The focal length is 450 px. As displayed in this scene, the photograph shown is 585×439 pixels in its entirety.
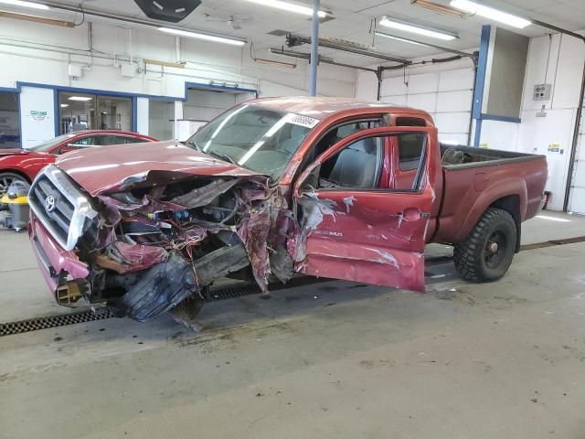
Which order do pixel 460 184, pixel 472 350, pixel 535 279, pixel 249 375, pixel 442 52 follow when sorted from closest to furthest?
pixel 249 375 < pixel 472 350 < pixel 460 184 < pixel 535 279 < pixel 442 52

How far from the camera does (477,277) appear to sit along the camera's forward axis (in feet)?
16.6

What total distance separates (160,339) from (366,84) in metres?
16.7

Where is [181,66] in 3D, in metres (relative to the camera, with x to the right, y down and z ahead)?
(-3.46, -4.77, 14.05)

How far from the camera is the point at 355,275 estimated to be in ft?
12.1

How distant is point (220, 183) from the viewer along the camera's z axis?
3098mm

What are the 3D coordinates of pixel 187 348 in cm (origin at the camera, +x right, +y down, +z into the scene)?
(-75, 93, 324)

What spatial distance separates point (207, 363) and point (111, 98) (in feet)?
39.7

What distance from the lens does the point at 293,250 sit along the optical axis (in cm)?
348

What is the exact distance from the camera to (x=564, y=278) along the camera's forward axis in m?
5.49

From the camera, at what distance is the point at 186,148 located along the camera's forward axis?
3863mm

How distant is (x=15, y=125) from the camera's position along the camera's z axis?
1180 cm

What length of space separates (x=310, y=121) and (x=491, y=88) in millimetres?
9192

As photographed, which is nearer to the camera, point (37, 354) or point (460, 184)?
point (37, 354)

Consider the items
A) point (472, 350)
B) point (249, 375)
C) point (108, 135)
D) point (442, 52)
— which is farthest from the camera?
point (442, 52)

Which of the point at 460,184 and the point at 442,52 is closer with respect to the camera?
the point at 460,184

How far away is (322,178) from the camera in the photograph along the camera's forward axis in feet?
13.4

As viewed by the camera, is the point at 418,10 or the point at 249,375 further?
the point at 418,10

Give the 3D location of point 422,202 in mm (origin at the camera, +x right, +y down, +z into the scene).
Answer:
(1079, -140, 3740)

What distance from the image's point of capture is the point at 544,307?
4484mm

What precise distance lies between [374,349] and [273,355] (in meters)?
0.78

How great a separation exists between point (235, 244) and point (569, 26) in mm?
11813

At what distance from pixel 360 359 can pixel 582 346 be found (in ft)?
6.23
